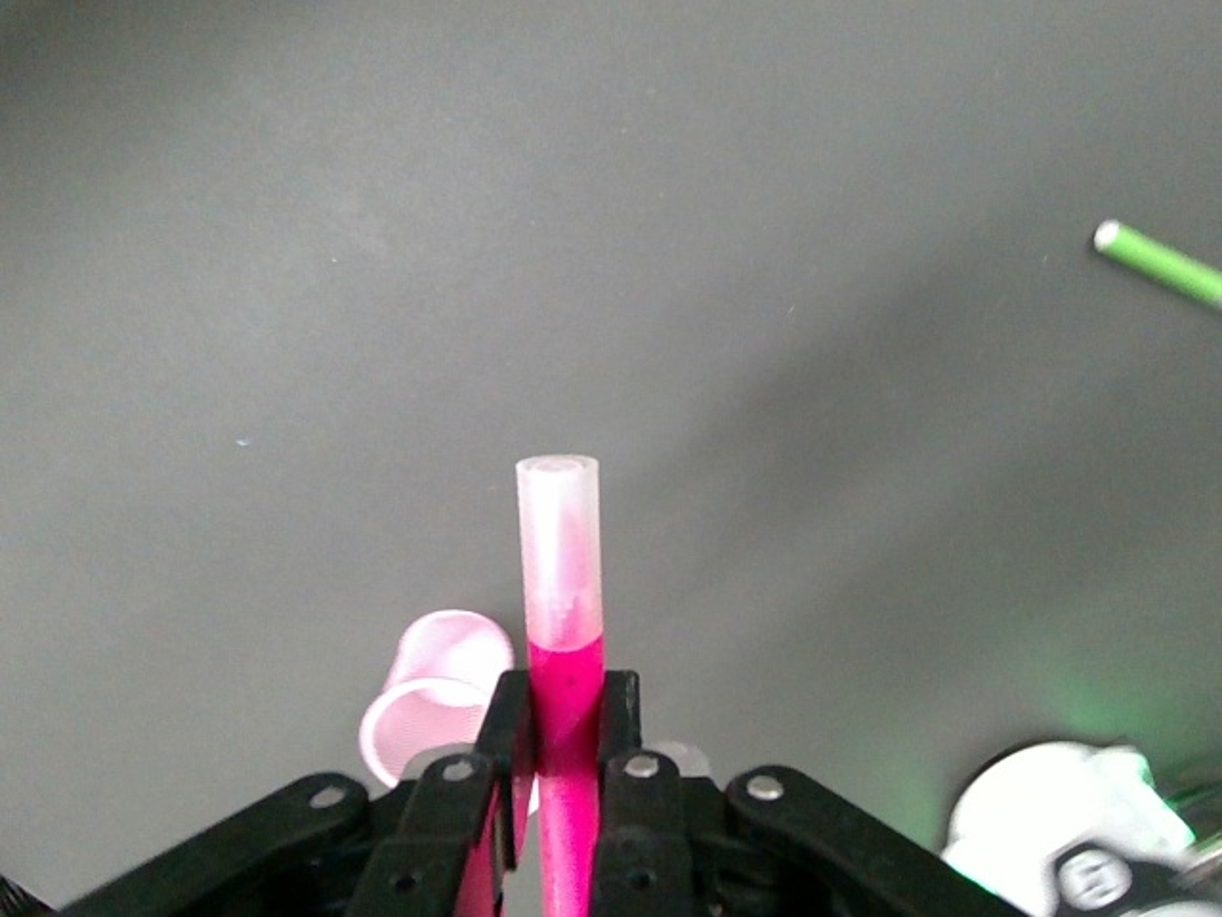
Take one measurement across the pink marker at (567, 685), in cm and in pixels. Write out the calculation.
Actual size ≈ 1.4 cm
Edge pixels: (533, 687), (602, 685)
Size in the image = √((602 - 533)² + (687 - 685)²) = 69 px
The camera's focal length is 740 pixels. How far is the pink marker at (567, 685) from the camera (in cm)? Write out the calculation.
Depth = focal length · actual size / size in the image = 740 · 1.4 / 69 = 15.0 cm
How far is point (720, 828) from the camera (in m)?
0.110
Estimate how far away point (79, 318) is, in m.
0.465
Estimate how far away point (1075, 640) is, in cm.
58.5
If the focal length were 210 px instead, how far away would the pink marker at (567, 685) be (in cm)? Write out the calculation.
Depth = focal length · actual size / size in the image = 210 · 1.4 / 69 = 4.3 cm
